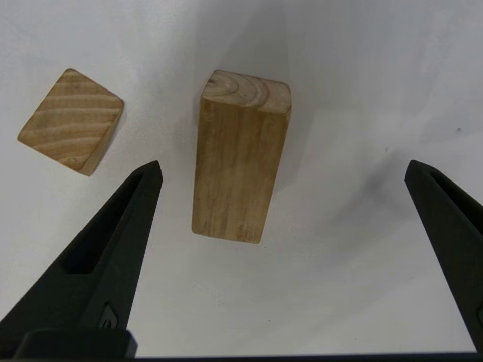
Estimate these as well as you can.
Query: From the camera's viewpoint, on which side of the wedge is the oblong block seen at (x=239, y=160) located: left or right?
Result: Right
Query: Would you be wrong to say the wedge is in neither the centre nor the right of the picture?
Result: No
